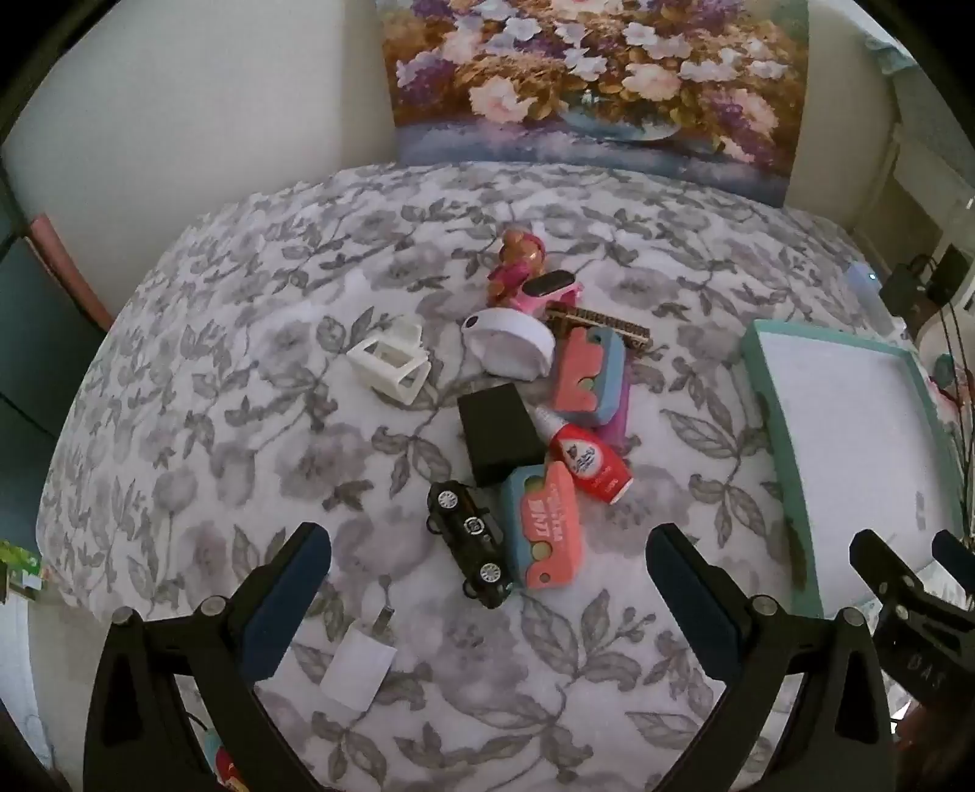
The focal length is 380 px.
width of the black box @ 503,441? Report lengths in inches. 1.6 in.
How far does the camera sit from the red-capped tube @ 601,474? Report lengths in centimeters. 20.8 cm.
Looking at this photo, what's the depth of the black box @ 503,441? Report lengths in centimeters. 21.4 cm.
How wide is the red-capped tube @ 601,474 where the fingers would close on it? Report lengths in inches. 1.0 in.
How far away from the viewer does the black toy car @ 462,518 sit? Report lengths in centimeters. 19.2 cm.
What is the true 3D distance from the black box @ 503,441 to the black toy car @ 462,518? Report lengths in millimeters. 50 mm.
